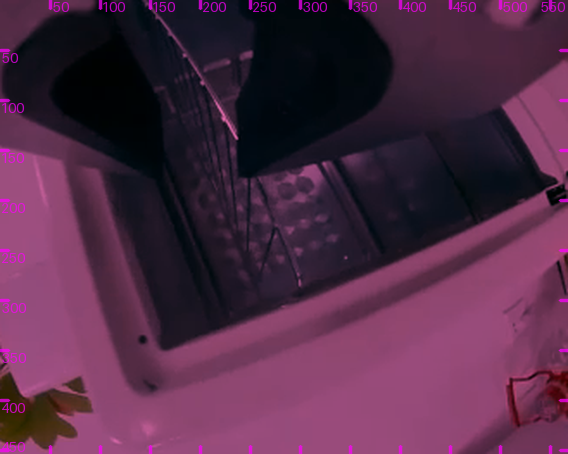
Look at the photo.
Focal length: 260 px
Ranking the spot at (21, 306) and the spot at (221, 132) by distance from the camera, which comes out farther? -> The spot at (221, 132)
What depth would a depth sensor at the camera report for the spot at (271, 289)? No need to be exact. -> 31 cm
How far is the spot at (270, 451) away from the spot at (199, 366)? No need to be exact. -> 48 cm
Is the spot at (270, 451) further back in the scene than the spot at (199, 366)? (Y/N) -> Y
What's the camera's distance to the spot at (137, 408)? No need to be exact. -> 5 cm
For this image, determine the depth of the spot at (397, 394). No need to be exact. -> 44 cm
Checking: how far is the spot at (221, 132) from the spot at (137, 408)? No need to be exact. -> 38 cm
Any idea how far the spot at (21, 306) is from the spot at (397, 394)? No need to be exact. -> 58 cm
